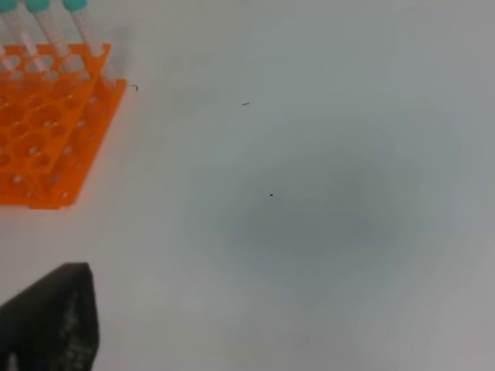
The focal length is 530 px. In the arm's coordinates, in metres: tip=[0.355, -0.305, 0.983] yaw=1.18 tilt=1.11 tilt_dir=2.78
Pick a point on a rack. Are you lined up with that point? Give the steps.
Rack: at (44, 144)
Where the gripper would land, going straight down: below the picture
Error right in the picture ≈ -0.230 m
Error up in the picture ≈ 0.277 m
Picture right, in the arm's axes = (cos(yaw), sin(yaw)) = (cos(1.18), sin(1.18)) = (0.381, 0.925)
Picture up, in the arm's axes = (-sin(yaw), cos(yaw)) = (-0.925, 0.381)
Move = error right × picture right + error up × picture up = -0.230 × (0.381, 0.925) + 0.277 × (-0.925, 0.381) = (-0.344, -0.107) m
New position = tip + move = (0.355, -0.305) + (-0.344, -0.107) = (0.011, -0.412) m
Length of the move = √((-0.344)² + (-0.107)²) = 0.360 m
Lined up (within 0.02 m)? 0.360 ≥ 0.02, so no
